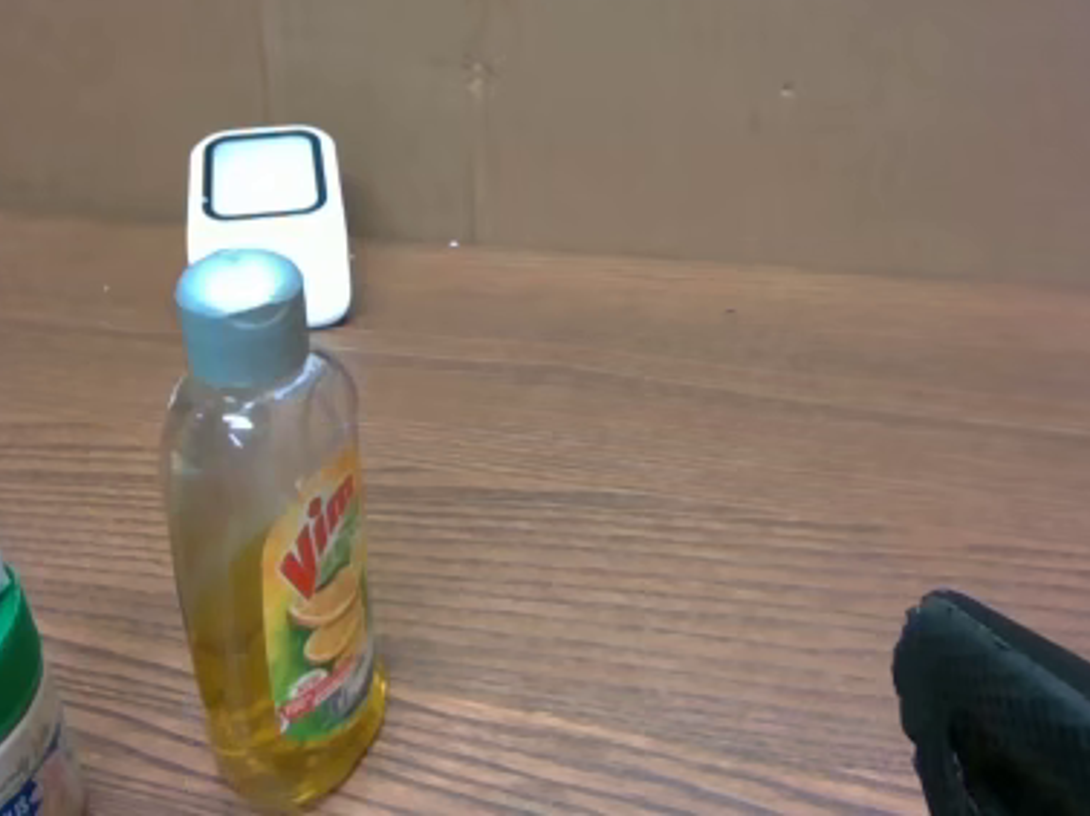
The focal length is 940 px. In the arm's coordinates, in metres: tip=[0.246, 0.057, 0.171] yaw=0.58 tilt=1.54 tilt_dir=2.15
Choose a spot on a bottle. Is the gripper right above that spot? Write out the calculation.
Bottle: at (264, 484)
Going straight down, the gripper lands: below the picture
Error right in the picture ~ -0.048 m
Error up in the picture ~ 0.118 m
Picture right, in the arm's axes = (cos(yaw), sin(yaw)) = (cos(0.58), sin(0.58)) = (0.836, 0.548)
Picture up, in the arm's axes = (-sin(yaw), cos(yaw)) = (-0.548, 0.836)
Move = error right * picture right + error up * picture up = -0.048 * (0.836, 0.548) + 0.118 * (-0.548, 0.836) = (-0.105, 0.072) m
New position = tip + move = (0.246, 0.057) + (-0.105, 0.072) = (0.141, 0.129) m
Length of the move = sqrt((-0.105)**2 + 0.072**2) = 0.127 m
Lined up (within 0.02 m)? 0.127 >= 0.02, so no
